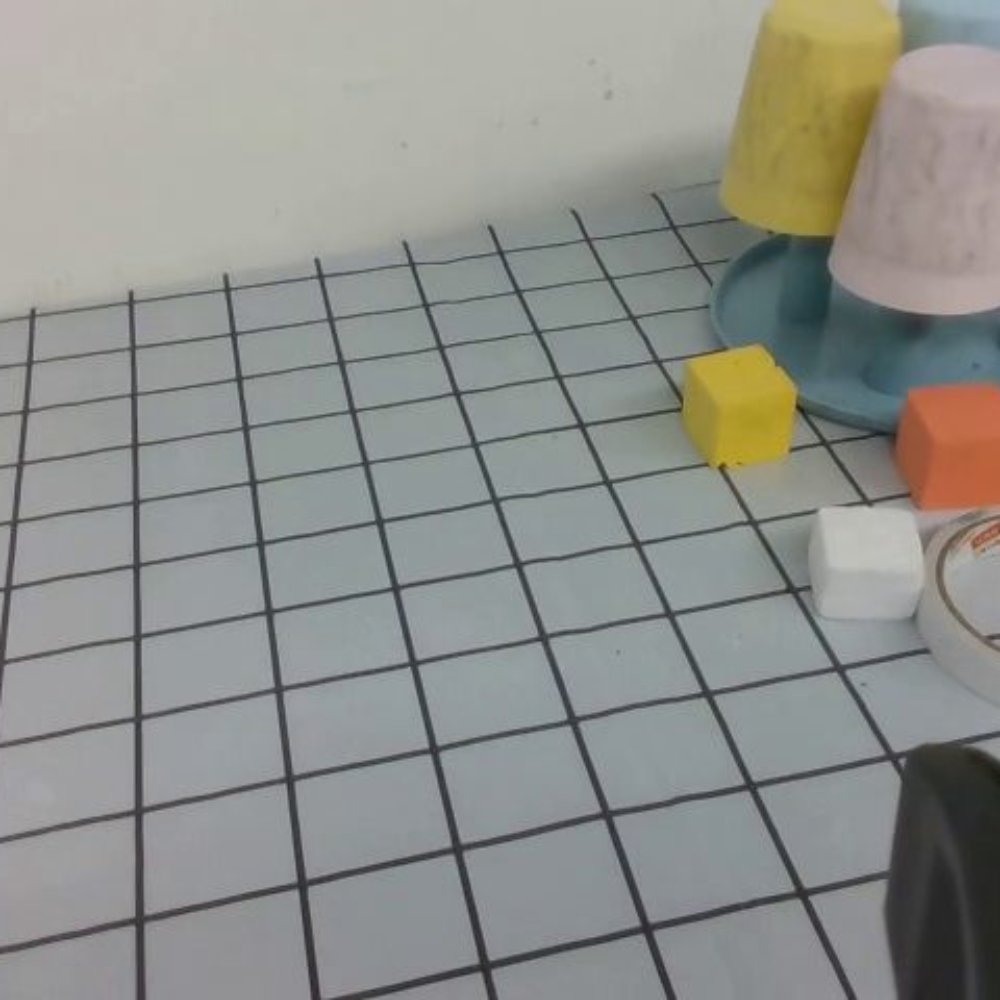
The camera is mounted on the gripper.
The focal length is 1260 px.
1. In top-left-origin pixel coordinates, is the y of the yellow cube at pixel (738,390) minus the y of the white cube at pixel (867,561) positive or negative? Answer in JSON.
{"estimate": "negative"}
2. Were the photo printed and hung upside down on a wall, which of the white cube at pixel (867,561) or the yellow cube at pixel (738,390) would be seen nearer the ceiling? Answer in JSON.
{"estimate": "the white cube"}
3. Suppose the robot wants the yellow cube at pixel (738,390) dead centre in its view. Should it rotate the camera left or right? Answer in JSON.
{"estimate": "right"}
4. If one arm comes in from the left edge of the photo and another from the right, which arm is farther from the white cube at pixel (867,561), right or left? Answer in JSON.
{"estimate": "left"}
